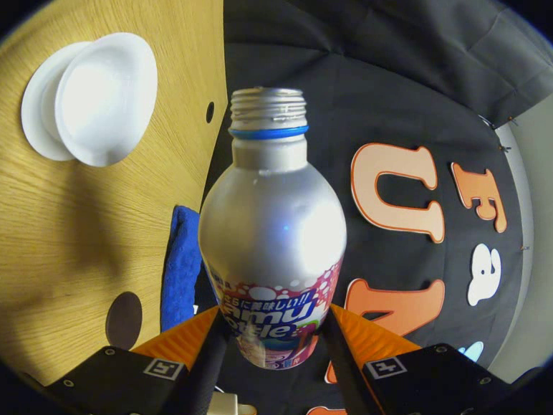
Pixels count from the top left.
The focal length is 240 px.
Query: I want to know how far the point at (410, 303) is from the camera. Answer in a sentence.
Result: I'd say 17.7 in.
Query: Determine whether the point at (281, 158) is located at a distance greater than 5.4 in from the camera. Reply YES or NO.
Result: NO
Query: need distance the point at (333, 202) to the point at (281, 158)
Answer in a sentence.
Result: The distance is about 1.1 in.
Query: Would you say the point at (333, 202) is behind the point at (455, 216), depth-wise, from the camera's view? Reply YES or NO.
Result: NO
